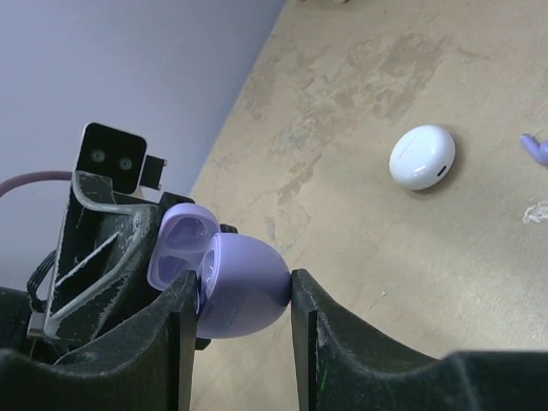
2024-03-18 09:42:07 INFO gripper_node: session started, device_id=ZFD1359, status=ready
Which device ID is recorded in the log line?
ZFD1359
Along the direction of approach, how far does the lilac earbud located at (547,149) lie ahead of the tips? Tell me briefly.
4.1 inches from the fingertips.
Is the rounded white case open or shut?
The rounded white case is shut.
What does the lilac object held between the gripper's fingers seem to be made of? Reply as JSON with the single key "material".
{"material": "plastic"}
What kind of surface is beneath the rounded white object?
A beige, blotchy flat surface
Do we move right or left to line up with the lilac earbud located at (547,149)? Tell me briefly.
Right, I think.
